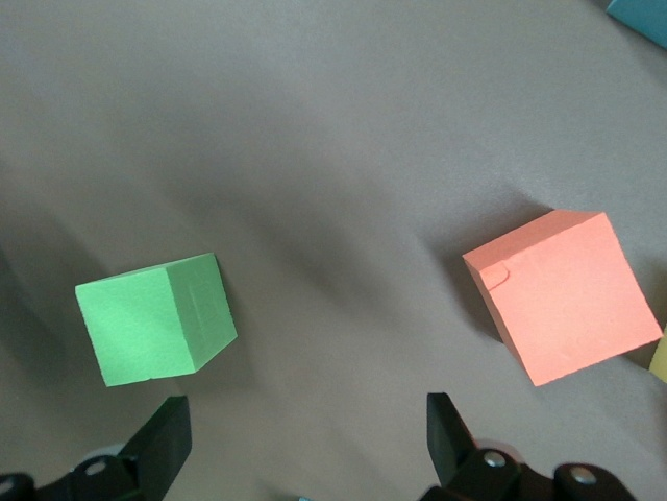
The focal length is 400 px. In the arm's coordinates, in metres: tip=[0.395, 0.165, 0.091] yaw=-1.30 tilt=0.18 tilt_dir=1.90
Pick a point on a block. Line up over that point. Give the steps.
Block: at (564, 297)
Spot straight below the gripper: (344, 326)
Gap right in the picture ≈ 0.108 m
Gap up in the picture ≈ 0.035 m
Picture right, in the arm's axes = (cos(yaw), sin(yaw)) = (cos(-1.30), sin(-1.30)) = (0.267, -0.964)
Picture up, in the arm's axes = (-sin(yaw), cos(yaw)) = (0.964, 0.267)
Move = gap right · picture right + gap up · picture up = 0.108 · (0.267, -0.964) + 0.035 · (0.964, 0.267) = (0.063, -0.095) m
New position = tip + move = (0.395, 0.165) + (0.063, -0.095) = (0.458, 0.070) m
Length of the move = √(0.063² + (-0.095)²) = 0.114 m
Already lined up (within 0.02 m)? 0.114 ≥ 0.02, so no
